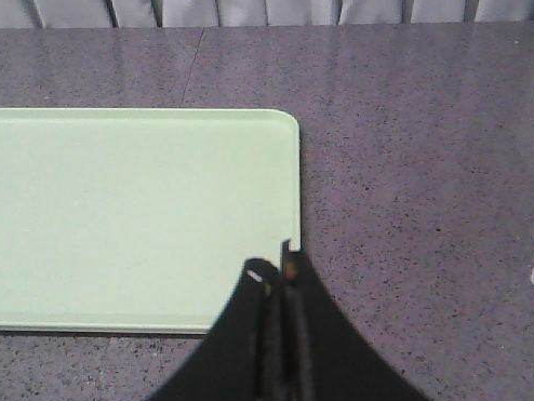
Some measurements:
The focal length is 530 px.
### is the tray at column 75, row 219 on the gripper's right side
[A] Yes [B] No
B

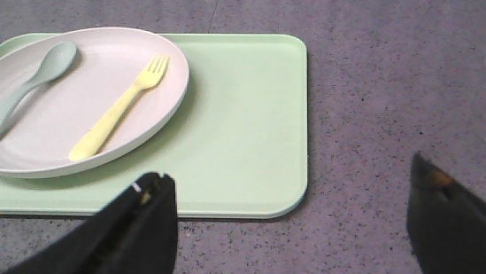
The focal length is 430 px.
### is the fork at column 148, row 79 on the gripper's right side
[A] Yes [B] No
B

